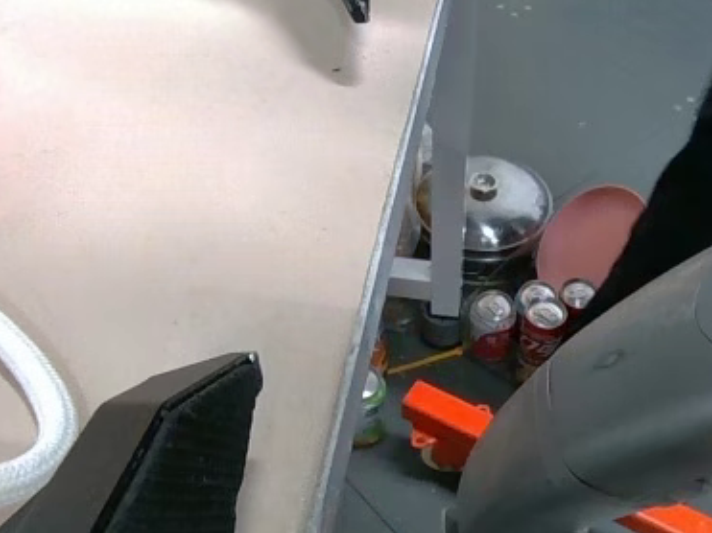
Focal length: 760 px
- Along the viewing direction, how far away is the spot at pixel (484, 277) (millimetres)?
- 1024 mm
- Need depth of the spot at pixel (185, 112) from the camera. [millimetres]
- 178 mm
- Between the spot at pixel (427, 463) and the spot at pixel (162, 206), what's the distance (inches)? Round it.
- 28 in
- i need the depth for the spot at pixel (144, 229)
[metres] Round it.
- 0.15 m
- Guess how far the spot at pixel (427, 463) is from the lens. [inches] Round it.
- 32 in
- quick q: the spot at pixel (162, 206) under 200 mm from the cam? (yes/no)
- yes
